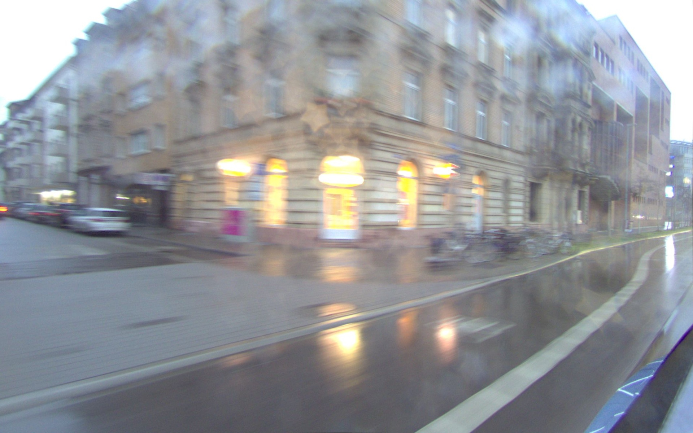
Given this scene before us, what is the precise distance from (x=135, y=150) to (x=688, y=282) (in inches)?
1174

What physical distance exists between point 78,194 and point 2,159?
161 feet

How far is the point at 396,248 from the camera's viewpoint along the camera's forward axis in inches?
560

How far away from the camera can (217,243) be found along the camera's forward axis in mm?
15492

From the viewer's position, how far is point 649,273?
32.0 ft

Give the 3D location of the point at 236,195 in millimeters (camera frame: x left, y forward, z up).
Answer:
(5133, 17408, 780)

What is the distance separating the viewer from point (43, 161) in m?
44.5

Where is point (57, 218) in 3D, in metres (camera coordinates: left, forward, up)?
(18.64, 23.49, -0.41)

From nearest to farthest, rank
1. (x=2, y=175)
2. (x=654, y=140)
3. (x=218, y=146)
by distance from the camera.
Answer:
1. (x=218, y=146)
2. (x=654, y=140)
3. (x=2, y=175)

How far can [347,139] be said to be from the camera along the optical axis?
14.0m

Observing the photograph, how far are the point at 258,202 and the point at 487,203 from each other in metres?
12.5

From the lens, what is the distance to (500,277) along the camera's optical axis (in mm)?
8842

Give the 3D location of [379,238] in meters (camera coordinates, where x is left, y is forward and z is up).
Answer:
(-1.49, 14.10, -0.99)

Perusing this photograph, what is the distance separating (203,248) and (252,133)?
17.9 feet

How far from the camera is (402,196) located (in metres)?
16.1

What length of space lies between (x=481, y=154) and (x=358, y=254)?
10686mm

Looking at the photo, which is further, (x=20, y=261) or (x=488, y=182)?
(x=488, y=182)

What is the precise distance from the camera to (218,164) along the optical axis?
1843 cm

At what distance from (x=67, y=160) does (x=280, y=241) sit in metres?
35.1

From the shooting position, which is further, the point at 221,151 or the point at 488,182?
the point at 488,182

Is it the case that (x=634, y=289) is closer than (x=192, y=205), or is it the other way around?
(x=634, y=289)

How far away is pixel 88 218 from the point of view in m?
18.6

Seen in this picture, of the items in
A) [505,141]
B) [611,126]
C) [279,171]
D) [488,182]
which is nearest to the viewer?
[279,171]
